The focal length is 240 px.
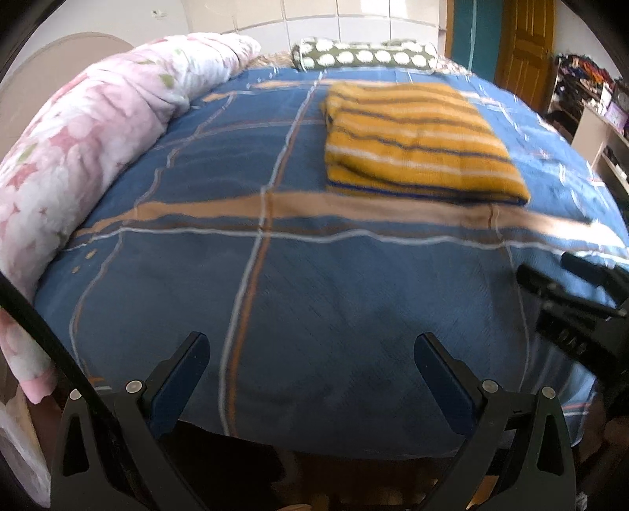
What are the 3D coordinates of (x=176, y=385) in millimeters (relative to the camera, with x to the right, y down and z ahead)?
(-50, 45, 70)

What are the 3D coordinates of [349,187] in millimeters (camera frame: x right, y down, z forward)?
(31, -65, 200)

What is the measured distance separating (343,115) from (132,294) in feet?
0.815

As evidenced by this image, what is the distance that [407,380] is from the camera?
121 mm

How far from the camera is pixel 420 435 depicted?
0.334 feet

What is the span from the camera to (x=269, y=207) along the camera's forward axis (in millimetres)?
207

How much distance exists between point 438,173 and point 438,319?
0.127 meters

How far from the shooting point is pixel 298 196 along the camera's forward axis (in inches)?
8.20

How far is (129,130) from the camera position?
27.2cm

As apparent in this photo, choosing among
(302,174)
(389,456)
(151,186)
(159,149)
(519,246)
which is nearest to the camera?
(389,456)

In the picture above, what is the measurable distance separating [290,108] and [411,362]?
1.334 feet

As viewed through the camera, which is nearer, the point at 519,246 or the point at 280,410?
the point at 280,410

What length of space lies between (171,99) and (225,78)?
30.5 centimetres

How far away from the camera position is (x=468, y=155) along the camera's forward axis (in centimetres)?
17.7

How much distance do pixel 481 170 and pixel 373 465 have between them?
245 mm

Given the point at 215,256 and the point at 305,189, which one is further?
the point at 305,189

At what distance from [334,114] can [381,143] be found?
6.0cm

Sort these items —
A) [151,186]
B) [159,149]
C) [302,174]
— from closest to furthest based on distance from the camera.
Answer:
[302,174] < [151,186] < [159,149]

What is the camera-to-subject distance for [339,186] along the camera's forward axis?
0.661 ft

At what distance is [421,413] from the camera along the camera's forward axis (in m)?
0.109

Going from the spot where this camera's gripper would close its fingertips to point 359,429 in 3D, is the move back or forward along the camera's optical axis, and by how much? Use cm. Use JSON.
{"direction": "back", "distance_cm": 2.1}

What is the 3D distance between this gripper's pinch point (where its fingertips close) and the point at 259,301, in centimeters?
4.5

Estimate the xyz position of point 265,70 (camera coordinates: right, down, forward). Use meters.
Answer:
(-0.142, -0.580, 0.544)

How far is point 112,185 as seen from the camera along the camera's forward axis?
0.969ft

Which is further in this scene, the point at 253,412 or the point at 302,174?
the point at 302,174

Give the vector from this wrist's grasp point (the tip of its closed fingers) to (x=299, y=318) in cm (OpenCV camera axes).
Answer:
(-0.8, -0.1, 1.7)

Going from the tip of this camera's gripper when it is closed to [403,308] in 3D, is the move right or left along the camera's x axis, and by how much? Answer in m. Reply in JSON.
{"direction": "right", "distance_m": 0.058}
